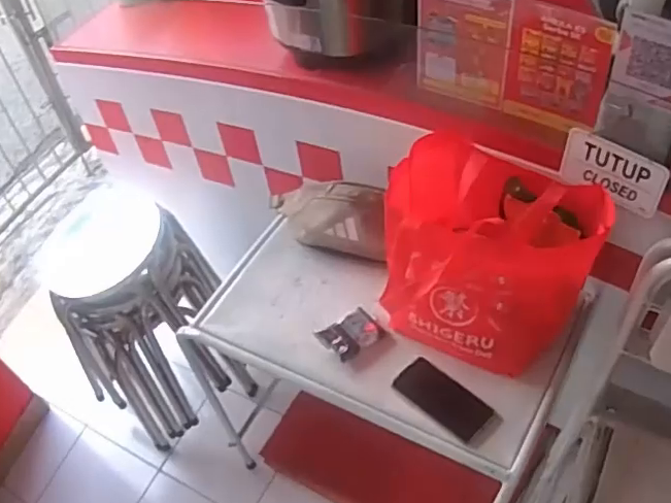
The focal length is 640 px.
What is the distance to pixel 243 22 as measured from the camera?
6.239 ft

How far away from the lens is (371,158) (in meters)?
1.21

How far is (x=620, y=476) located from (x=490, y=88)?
0.69 m

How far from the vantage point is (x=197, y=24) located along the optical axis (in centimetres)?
196.1

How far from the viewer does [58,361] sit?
201.9 centimetres

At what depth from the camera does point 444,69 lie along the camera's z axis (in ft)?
3.32

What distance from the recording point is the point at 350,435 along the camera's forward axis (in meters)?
1.60

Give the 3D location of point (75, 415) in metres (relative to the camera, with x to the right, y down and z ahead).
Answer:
(-0.814, 0.468, 1.810)

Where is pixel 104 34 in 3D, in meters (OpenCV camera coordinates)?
(-0.794, -0.800, 2.039)

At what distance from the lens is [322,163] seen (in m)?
1.28

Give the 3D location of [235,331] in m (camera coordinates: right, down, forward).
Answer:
(-0.171, 0.134, 1.078)

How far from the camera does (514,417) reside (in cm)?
91.7

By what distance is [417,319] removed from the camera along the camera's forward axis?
964 millimetres
